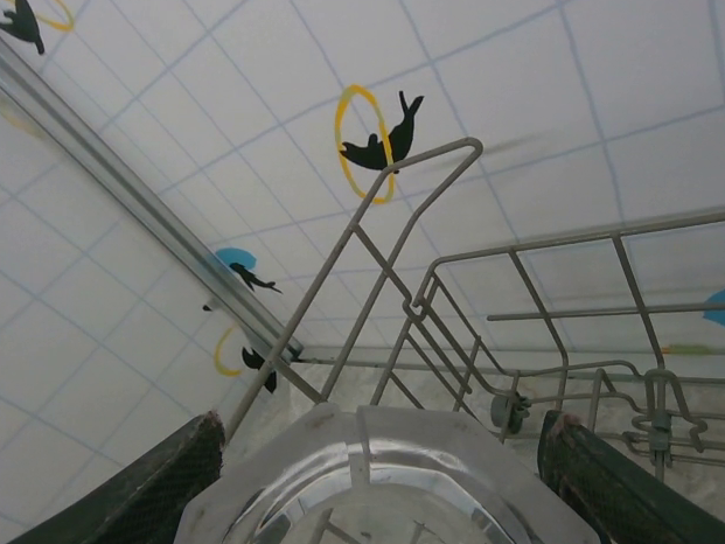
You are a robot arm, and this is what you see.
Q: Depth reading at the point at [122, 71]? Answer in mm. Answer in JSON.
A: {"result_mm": 421}
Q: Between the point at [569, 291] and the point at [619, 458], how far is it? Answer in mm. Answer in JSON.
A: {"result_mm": 334}
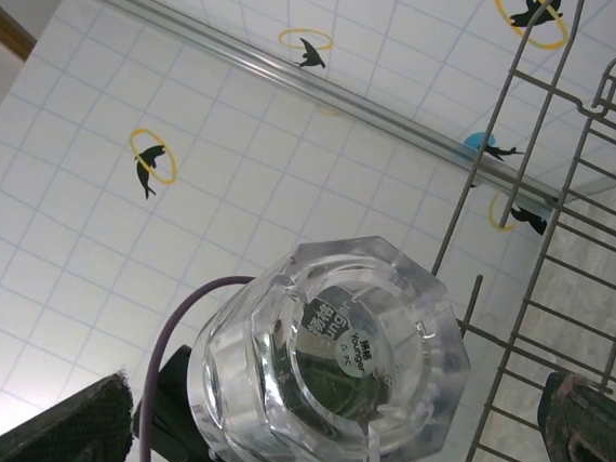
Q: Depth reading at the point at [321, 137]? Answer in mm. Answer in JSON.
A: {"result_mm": 762}
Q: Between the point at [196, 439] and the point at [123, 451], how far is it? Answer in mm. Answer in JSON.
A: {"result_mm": 220}
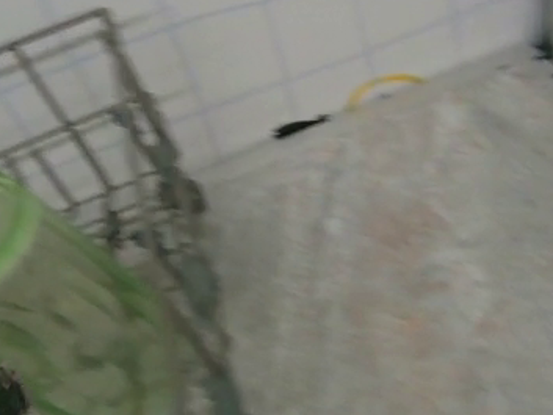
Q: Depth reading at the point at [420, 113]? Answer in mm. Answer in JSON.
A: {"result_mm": 481}
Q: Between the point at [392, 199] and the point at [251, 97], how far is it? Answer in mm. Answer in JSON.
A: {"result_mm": 154}
